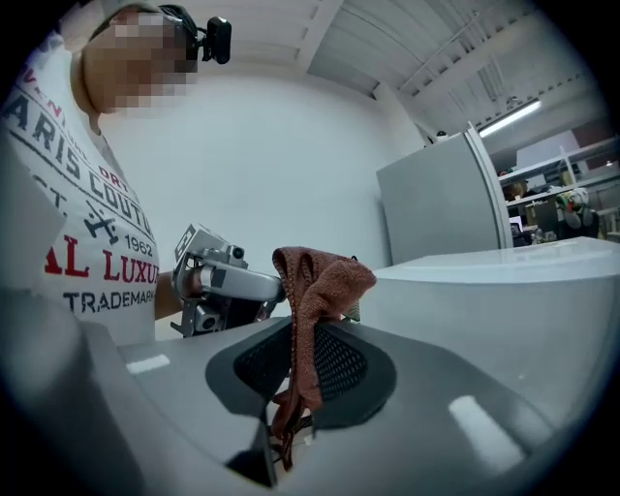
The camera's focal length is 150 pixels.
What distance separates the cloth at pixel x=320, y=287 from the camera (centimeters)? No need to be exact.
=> 10 cm
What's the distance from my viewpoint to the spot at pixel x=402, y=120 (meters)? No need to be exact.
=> 1.03 m
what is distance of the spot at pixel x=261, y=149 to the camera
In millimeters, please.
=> 668 mm
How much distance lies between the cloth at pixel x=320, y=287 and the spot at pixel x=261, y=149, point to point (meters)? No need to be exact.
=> 0.82 m
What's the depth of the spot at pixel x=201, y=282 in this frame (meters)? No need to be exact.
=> 0.14 m
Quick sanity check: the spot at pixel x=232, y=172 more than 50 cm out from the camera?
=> yes
